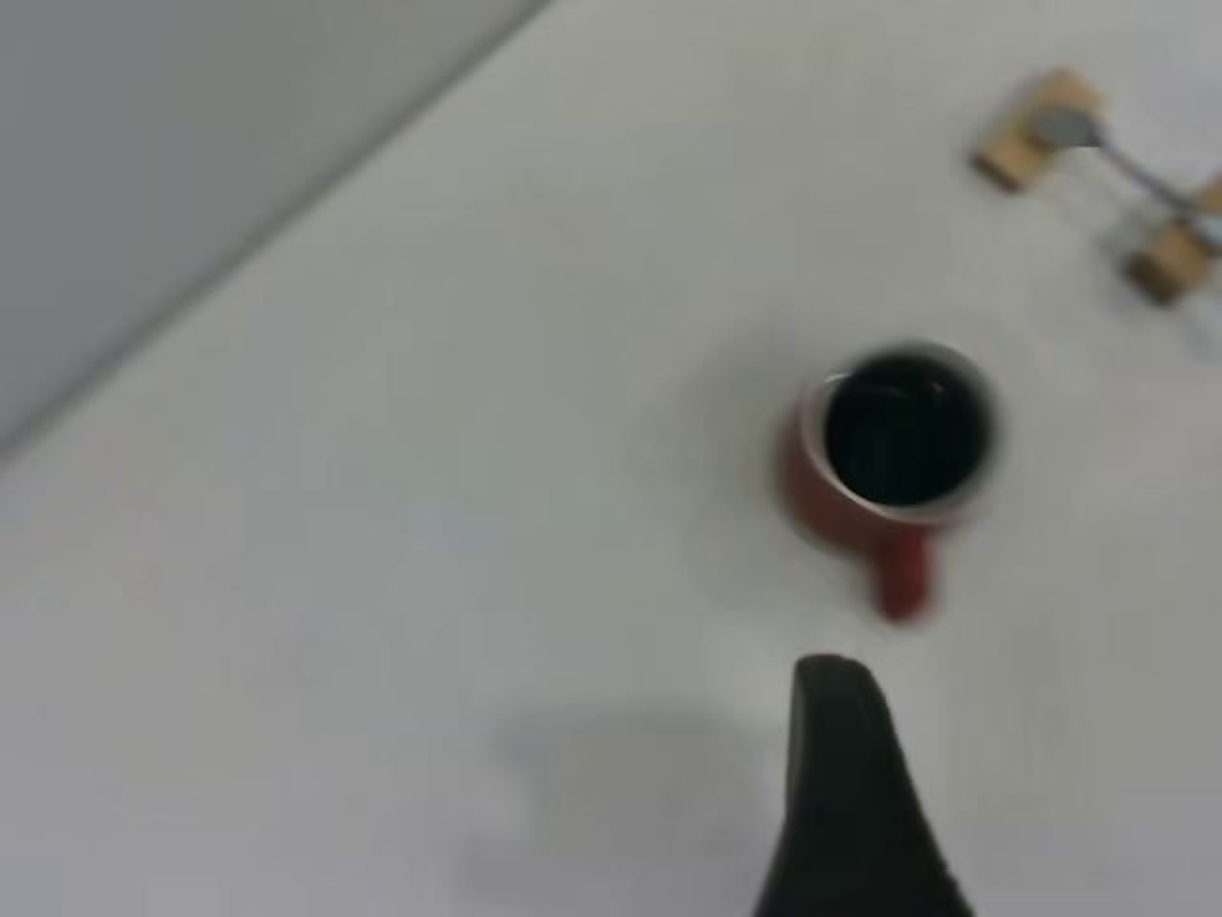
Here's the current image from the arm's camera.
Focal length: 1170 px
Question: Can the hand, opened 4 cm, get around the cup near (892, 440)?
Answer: no

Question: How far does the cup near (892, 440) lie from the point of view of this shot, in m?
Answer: It's 0.530 m away.

